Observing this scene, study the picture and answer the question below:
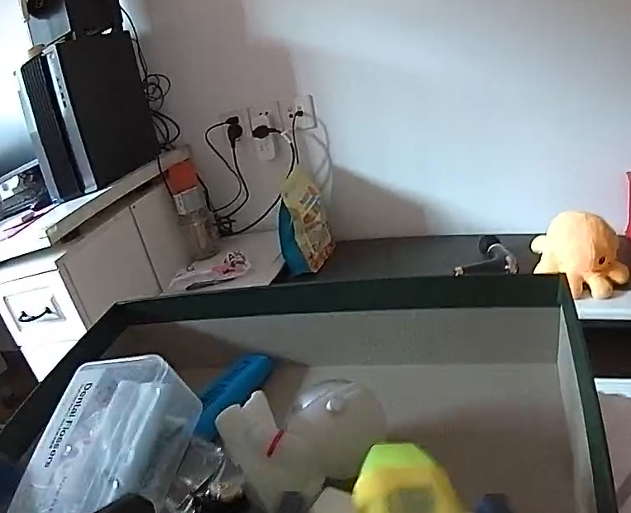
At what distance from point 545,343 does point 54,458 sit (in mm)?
237

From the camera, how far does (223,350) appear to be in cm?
30.7

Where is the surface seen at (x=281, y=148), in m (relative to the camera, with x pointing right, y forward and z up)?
(-0.088, 1.254, 0.270)

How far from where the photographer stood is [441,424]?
22.8 centimetres

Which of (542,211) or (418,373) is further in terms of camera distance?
(542,211)

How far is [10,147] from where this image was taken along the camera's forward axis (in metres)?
1.346

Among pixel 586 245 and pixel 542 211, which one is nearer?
pixel 586 245

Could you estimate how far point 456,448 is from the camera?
21.2cm

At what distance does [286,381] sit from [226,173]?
1.102 m

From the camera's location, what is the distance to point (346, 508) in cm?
16.7

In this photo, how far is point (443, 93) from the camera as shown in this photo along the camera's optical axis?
1.096 metres

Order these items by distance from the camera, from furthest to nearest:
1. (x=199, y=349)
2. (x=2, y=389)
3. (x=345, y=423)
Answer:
(x=2, y=389) → (x=199, y=349) → (x=345, y=423)

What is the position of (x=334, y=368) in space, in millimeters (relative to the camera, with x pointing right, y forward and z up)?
(11, 287, -64)

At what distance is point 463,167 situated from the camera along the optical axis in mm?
1148

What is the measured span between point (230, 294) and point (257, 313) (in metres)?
0.020

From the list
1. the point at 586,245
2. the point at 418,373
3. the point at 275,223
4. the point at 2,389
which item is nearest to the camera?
the point at 418,373

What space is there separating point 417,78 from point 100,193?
734mm

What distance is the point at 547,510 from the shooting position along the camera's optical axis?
0.546ft

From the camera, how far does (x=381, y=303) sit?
267 mm

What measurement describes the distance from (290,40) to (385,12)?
229mm

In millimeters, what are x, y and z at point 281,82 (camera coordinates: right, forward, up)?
(-91, 1203, 430)

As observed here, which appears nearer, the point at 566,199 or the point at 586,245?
the point at 586,245

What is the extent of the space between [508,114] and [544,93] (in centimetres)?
9.7
